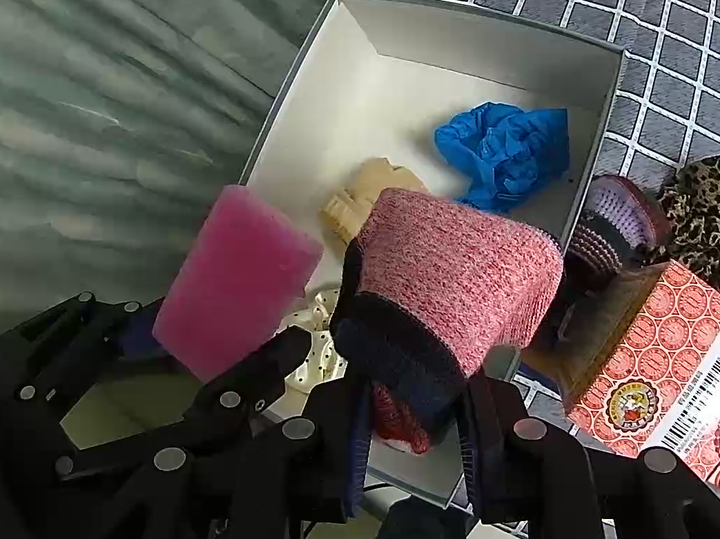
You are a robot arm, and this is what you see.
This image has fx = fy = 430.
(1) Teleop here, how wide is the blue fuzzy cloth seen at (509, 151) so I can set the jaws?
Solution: about 0.079 meters
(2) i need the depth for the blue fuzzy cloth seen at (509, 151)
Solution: about 0.265 meters
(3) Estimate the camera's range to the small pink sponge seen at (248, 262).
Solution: about 0.141 meters
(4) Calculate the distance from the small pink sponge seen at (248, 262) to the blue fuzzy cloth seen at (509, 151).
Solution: about 0.183 meters
